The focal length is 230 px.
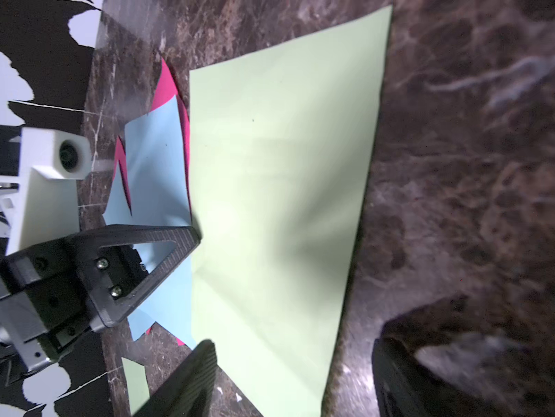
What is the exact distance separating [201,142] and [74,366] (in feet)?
2.43

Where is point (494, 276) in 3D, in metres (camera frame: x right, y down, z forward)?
(0.066, 0.019, 0.066)

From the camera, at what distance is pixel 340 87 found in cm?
9.7

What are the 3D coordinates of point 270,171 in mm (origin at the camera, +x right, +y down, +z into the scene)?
(-3, -19, 130)

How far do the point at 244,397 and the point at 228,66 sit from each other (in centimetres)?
21.3

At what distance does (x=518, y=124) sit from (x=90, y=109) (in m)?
0.57

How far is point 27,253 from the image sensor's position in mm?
139

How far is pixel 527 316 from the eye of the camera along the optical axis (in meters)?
0.06

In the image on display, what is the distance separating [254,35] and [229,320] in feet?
0.56

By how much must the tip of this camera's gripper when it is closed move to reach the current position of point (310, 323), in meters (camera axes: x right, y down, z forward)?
(0.011, 0.002, 0.024)

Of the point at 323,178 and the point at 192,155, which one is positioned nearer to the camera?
the point at 323,178

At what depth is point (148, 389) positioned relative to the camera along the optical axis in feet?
1.14

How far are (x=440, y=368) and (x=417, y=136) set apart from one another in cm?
7.7

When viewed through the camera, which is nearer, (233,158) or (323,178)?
(323,178)

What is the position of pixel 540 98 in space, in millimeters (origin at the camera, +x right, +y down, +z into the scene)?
(69, -27, 57)

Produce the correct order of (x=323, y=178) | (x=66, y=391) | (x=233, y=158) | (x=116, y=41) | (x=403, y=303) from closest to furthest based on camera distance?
(x=403, y=303) < (x=323, y=178) < (x=233, y=158) < (x=116, y=41) < (x=66, y=391)

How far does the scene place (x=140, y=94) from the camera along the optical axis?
0.861ft

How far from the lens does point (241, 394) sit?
0.17 metres

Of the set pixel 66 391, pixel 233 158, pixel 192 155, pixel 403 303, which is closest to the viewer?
pixel 403 303

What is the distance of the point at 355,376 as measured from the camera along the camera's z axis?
0.10 metres

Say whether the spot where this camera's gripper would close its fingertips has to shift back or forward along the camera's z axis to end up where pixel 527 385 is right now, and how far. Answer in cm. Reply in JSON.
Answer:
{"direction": "back", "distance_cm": 3.1}

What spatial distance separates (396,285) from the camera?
0.285 feet

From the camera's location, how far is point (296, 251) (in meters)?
0.12

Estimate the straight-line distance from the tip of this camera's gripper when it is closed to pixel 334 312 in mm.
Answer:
25

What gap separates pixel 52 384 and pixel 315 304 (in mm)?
790

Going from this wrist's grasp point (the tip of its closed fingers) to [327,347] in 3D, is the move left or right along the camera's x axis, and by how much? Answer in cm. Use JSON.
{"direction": "right", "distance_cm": 1.8}

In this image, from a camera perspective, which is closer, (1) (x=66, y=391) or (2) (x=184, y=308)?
(2) (x=184, y=308)
